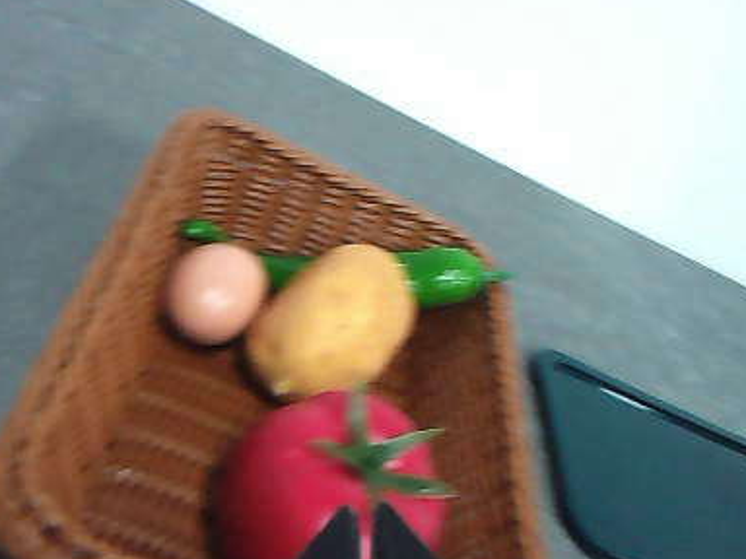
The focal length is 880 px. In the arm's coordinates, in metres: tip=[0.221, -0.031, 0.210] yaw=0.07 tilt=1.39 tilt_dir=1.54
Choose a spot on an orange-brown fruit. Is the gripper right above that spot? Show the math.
Orange-brown fruit: at (335, 321)
Spot straight below the gripper: below the picture
Error right in the picture ≈ 0.037 m
Error up in the picture ≈ 0.224 m
Picture right, in the arm's axes = (cos(yaw), sin(yaw)) = (cos(0.07), sin(0.07)) = (0.998, 0.070)
Picture up, in the arm's axes = (-sin(yaw), cos(yaw)) = (-0.070, 0.998)
Move = error right × picture right + error up × picture up = 0.037 × (0.998, 0.070) + 0.224 × (-0.070, 0.998) = (0.021, 0.226) m
Goal = tip + move = (0.221, -0.031) + (0.021, 0.226) = (0.242, 0.195) m
Distance to move = √(0.021² + 0.226²) = 0.227 m
Lined up (within 0.02 m)? 0.227 ≥ 0.02, so no
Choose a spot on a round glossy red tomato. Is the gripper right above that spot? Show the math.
Round glossy red tomato: at (315, 503)
Spot straight below the gripper: below the picture
Error right in the picture ≈ 0.036 m
Error up in the picture ≈ 0.121 m
Picture right, in the arm's axes = (cos(yaw), sin(yaw)) = (cos(0.07), sin(0.07)) = (0.998, 0.070)
Picture up, in the arm's axes = (-sin(yaw), cos(yaw)) = (-0.070, 0.998)
Move = error right × picture right + error up × picture up = 0.036 × (0.998, 0.070) + 0.121 × (-0.070, 0.998) = (0.027, 0.123) m
Goal = tip + move = (0.221, -0.031) + (0.027, 0.123) = (0.248, 0.092) m
Distance to move = √(0.027² + 0.123²) = 0.126 m
Lined up (within 0.02 m)? 0.126 ≥ 0.02, so no
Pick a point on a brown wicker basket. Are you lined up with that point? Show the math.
Brown wicker basket: at (101, 437)
Spot straight below the gripper: below the picture
Error right in the picture ≈ -0.032 m
Error up in the picture ≈ 0.168 m
Picture right, in the arm's axes = (cos(yaw), sin(yaw)) = (cos(0.07), sin(0.07)) = (0.998, 0.070)
Picture up, in the arm's axes = (-sin(yaw), cos(yaw)) = (-0.070, 0.998)
Move = error right × picture right + error up × picture up = -0.032 × (0.998, 0.070) + 0.168 × (-0.070, 0.998) = (-0.044, 0.165) m
Goal = tip + move = (0.221, -0.031) + (-0.044, 0.165) = (0.177, 0.134) m
Distance to move = √((-0.044)² + 0.165²) = 0.171 m
Lined up (within 0.02 m)? 0.171 ≥ 0.02, so no
